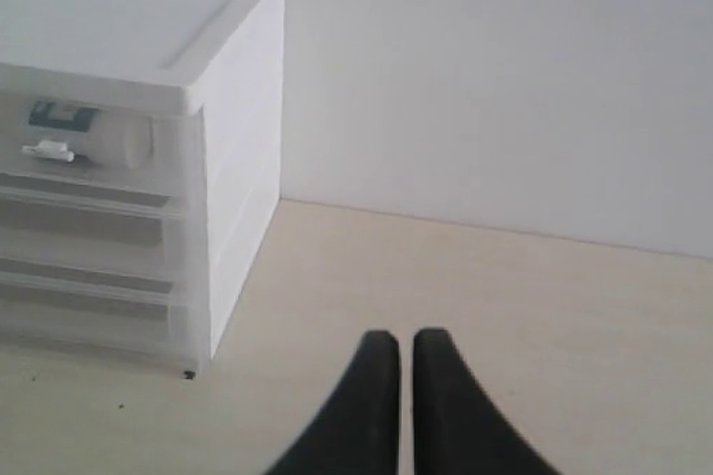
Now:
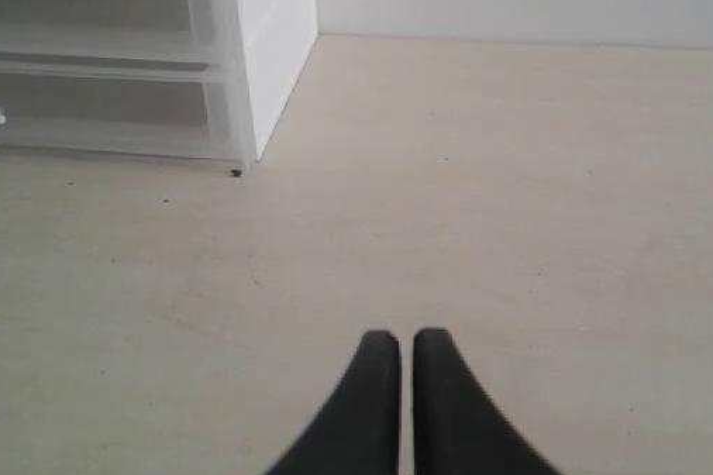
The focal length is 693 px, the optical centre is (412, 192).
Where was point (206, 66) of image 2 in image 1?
[172, 287]
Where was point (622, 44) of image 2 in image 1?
[554, 234]
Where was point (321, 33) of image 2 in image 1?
[282, 198]
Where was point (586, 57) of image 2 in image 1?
[522, 246]
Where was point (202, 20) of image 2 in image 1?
[173, 250]
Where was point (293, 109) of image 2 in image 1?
[249, 293]
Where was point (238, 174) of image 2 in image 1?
[191, 376]
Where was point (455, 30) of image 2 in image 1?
[406, 208]
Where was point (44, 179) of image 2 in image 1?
[7, 372]
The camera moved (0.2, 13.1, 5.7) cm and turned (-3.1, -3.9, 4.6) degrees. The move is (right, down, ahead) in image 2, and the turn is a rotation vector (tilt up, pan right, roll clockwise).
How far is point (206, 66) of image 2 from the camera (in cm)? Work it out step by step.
Match in image 1: (172, 287)
Lens distortion: small
Without the rotation = (172, 287) rotated by (3.1, 3.9, -4.6) degrees = (232, 264)
Shift in y = 264 - 66 = 198 px
Pixels from centre = 264 - 192 = 72 px
Depth = (focal length * move down - pixels from centre * move ahead) / shift = (693 * 13.1 - 72 * 5.7) / 198 = (9078.3 - 410.4) / 198 = 8667.9 / 198 = 43.8 cm
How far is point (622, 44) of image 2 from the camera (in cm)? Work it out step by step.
Match in image 1: (554, 234)
Lens distortion: small
Without the rotation = (554, 234) rotated by (3.1, 3.9, -4.6) degrees = (605, 183)
Shift in y = 183 - 44 = 139 px
Pixels from centre = 183 - 192 = -9 px
Depth = (focal length * move down - pixels from centre * move ahead) / shift = (693 * 13.1 - (-9) * 5.7) / 139 = (9078.3 - (-51.3)) / 139 = 9129.6 / 139 = 65.7 cm
